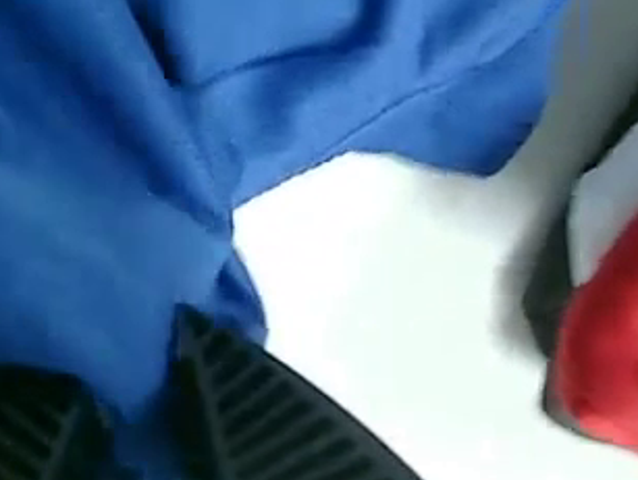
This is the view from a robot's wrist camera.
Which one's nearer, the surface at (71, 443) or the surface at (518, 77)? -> surface at (71, 443)
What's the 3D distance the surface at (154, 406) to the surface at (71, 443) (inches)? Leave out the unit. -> 0.9
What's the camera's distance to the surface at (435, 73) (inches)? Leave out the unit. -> 7.4
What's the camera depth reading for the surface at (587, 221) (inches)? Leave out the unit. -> 7.9
